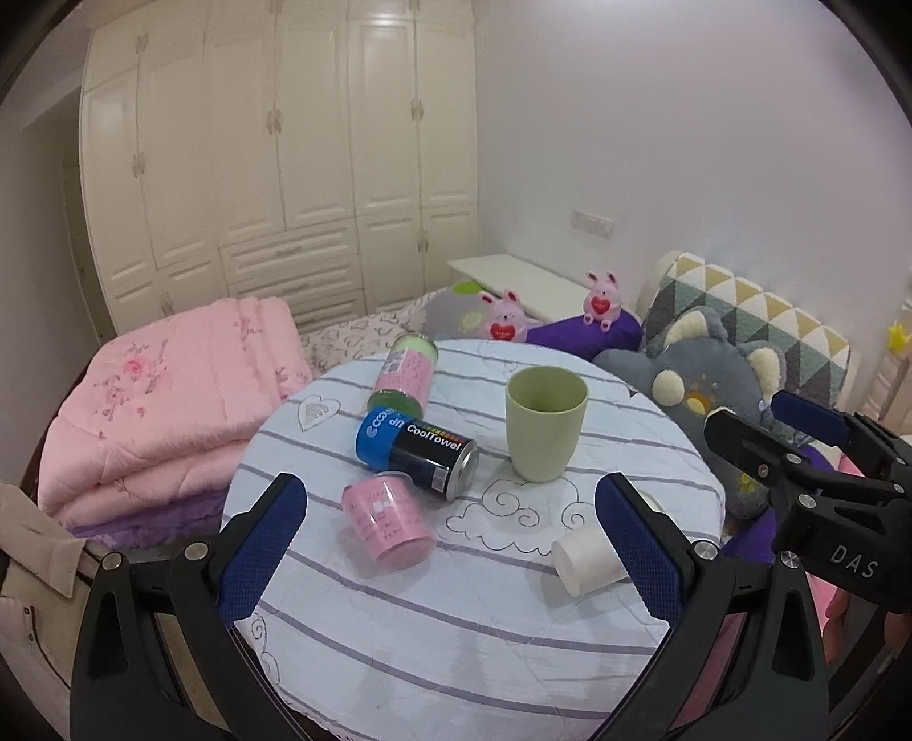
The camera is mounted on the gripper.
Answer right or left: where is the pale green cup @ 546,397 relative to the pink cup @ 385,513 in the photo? Right
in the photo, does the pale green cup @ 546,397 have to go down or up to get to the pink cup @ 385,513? Down
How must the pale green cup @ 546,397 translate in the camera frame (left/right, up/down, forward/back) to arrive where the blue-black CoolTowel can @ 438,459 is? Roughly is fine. Left by 109 mm, down by 51 mm, back by 46 mm
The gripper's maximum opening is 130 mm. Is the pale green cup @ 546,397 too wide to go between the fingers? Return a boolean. False
